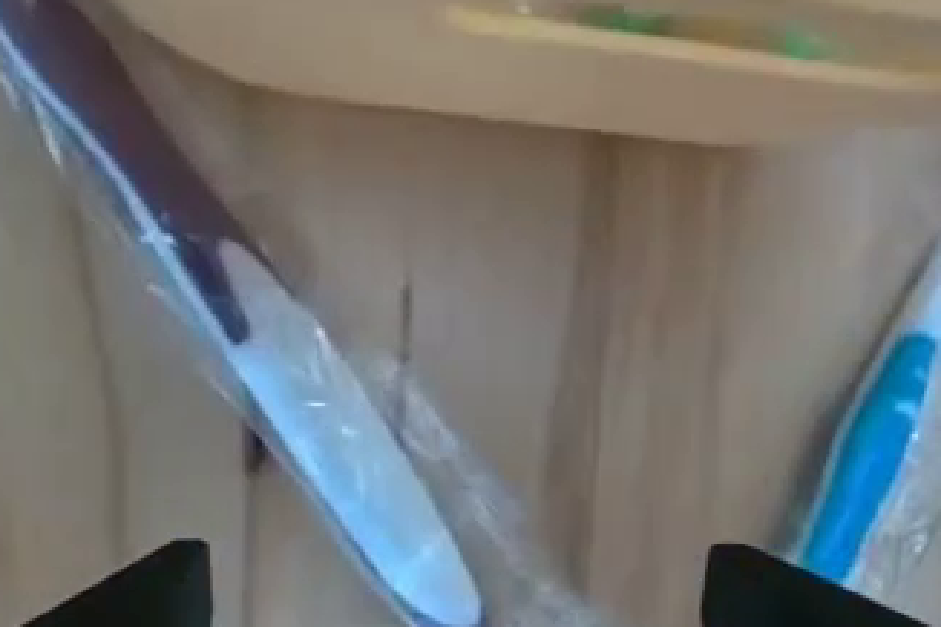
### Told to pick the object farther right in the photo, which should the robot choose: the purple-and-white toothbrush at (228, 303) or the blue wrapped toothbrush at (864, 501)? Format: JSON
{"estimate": "the blue wrapped toothbrush"}

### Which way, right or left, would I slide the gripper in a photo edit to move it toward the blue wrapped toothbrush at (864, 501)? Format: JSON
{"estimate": "right"}

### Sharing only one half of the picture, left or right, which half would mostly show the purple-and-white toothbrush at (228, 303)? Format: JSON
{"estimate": "left"}

